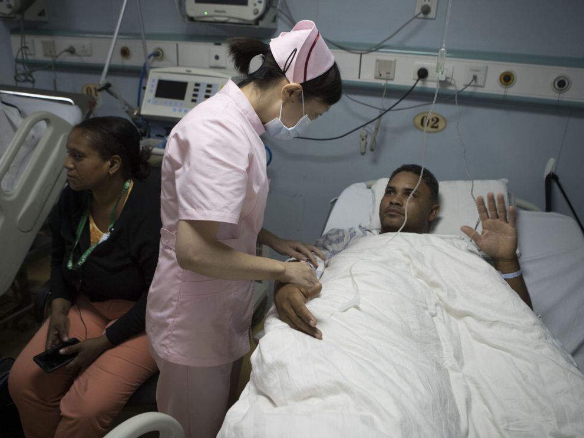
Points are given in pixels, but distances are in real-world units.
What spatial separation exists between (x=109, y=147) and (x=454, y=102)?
5.04 ft

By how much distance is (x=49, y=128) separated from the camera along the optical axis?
187 centimetres

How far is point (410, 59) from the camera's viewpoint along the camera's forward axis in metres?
1.96

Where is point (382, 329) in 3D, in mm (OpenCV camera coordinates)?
(224, 273, 1033)

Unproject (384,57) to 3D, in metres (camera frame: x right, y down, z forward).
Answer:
(0.44, -0.77, 2.00)

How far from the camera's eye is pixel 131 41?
2.43 metres

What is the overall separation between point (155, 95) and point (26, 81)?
126 centimetres

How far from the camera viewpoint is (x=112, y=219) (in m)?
1.49

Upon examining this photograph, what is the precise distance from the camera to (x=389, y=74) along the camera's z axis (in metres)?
2.00

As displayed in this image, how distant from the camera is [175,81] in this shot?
2.09 m

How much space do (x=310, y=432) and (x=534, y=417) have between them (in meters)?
0.62

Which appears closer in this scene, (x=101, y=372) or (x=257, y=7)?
(x=101, y=372)

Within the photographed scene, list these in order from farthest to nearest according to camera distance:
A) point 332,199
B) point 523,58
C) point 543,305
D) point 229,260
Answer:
point 332,199
point 523,58
point 543,305
point 229,260

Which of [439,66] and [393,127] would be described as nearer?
[439,66]

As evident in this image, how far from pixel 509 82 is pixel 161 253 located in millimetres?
1654

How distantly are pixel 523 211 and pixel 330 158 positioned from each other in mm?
979

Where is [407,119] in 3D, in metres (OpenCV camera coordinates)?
(0.58, -0.49, 2.09)

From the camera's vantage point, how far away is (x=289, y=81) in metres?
1.01

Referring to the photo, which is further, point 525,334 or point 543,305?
point 543,305

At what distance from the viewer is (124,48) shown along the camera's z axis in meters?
2.44

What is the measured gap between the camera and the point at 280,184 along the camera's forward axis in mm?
2434

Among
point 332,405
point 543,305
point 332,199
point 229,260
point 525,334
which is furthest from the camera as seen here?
point 332,199

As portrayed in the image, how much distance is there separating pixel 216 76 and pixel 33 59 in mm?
1427
